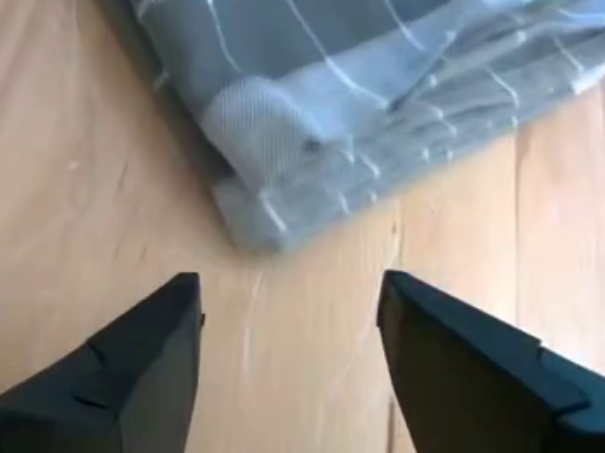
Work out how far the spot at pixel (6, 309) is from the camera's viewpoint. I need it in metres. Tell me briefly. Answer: Close to 0.119 meters.
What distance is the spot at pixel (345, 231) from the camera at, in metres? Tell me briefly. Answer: 0.167 meters, roughly.
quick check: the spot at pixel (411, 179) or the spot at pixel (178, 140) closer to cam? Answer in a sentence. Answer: The spot at pixel (178, 140) is in front.
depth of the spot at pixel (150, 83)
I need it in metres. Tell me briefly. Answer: 0.148 meters, roughly.
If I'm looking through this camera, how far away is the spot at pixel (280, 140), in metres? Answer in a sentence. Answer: It's roughly 0.139 meters from the lens.
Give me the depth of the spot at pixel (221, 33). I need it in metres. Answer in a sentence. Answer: I'd estimate 0.140 meters.
